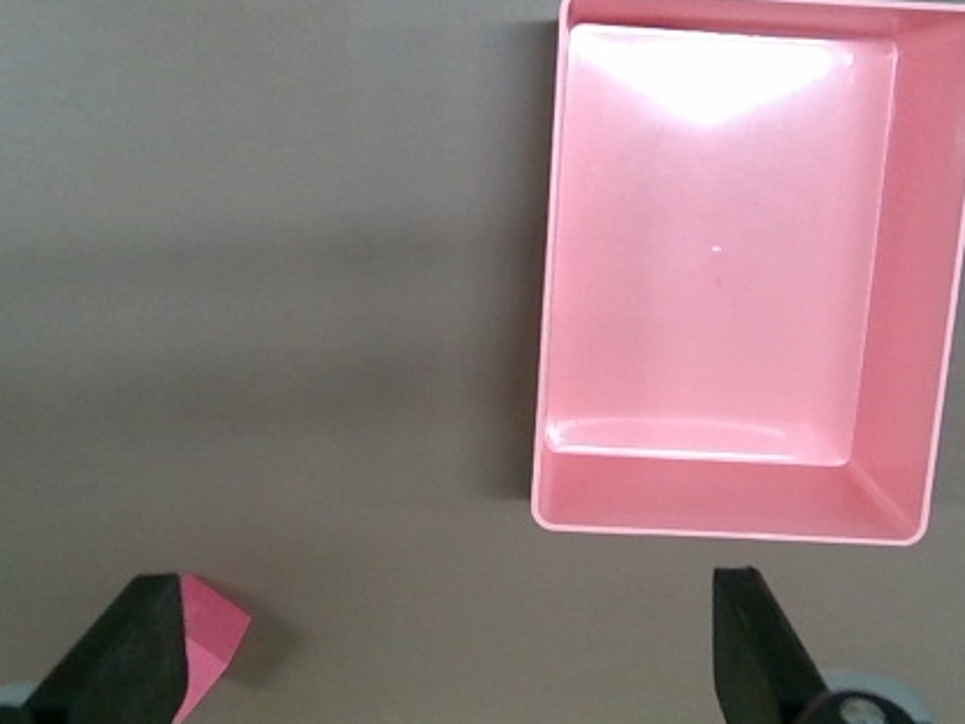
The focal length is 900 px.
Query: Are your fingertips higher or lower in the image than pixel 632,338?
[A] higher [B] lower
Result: [B] lower
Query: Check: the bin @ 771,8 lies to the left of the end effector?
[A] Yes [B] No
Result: [B] No
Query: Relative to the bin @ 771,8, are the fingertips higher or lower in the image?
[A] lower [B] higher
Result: [A] lower
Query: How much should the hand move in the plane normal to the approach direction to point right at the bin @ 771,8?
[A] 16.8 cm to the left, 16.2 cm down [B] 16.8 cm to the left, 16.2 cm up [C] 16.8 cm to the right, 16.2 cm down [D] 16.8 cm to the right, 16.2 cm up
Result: [D] 16.8 cm to the right, 16.2 cm up
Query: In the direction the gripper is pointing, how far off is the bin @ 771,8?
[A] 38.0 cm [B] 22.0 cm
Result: [A] 38.0 cm
